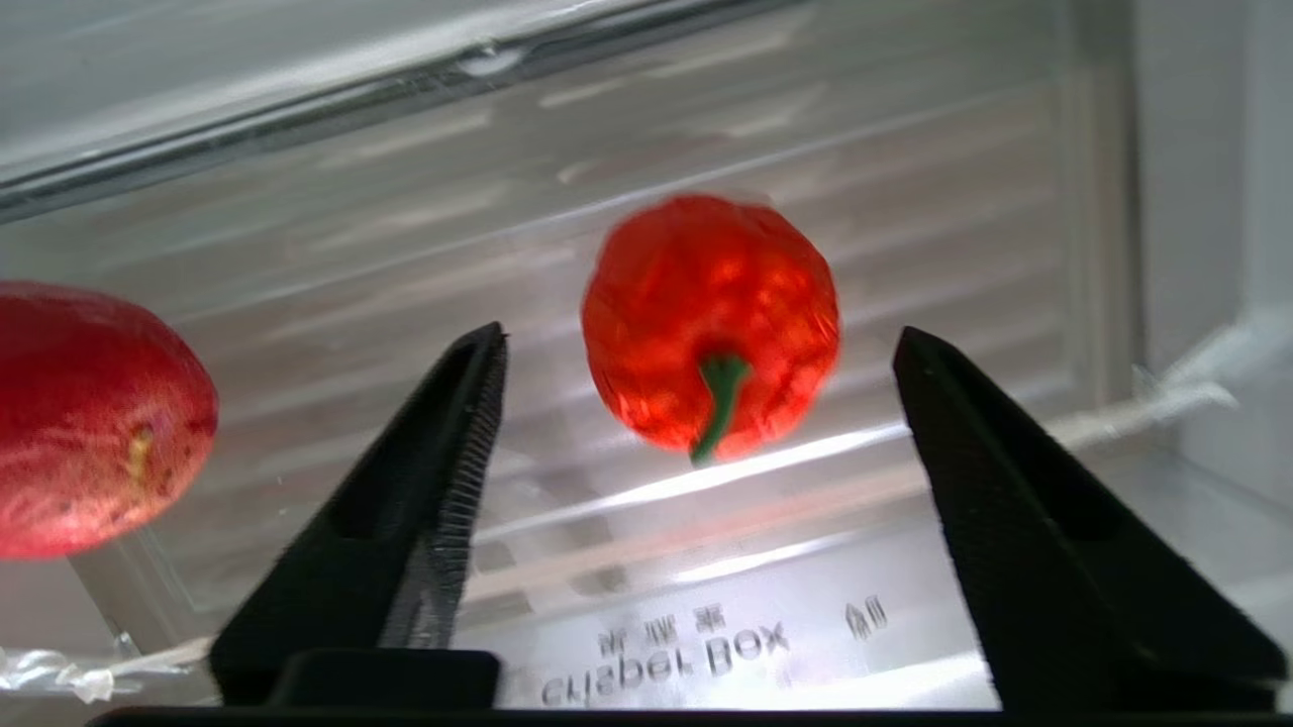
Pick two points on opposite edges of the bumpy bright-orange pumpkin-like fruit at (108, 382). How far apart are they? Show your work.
True size ~ 7.1 cm
Edge pixels: (108, 297), (108, 539)
Size in pixels = 539 - 297 = 242 px
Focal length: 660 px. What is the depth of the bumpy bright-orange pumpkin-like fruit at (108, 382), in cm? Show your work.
Distance = focal length * true size / size in pixels = 660 * 7.1 / 242 = 19.4 cm
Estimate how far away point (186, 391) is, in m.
0.201
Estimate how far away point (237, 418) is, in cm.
24.1
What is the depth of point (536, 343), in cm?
24.3
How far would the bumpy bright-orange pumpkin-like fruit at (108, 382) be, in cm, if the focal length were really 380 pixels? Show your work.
Distance = focal length * true size / size in pixels = 380 * 7.1 / 242 = 11.1 cm
